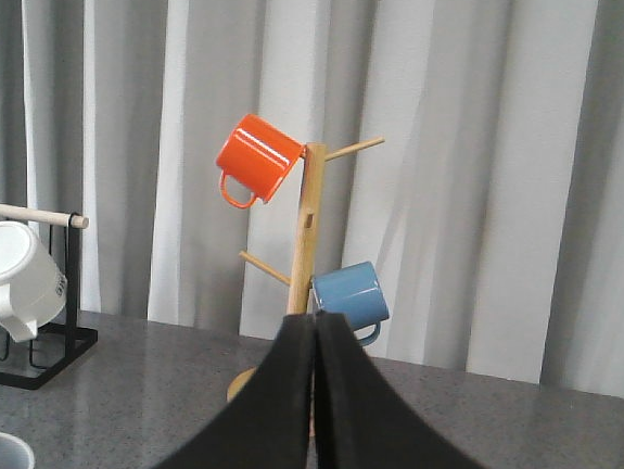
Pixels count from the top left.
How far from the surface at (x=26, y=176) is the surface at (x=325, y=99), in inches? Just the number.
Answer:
17.4
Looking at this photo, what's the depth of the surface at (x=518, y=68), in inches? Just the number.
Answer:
24.8
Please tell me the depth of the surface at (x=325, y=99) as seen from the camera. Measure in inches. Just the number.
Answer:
26.4
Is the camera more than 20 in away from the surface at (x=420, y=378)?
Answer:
Yes
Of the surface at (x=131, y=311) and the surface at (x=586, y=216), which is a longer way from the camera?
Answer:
surface at (x=131, y=311)
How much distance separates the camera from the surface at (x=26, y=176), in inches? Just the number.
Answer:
30.2
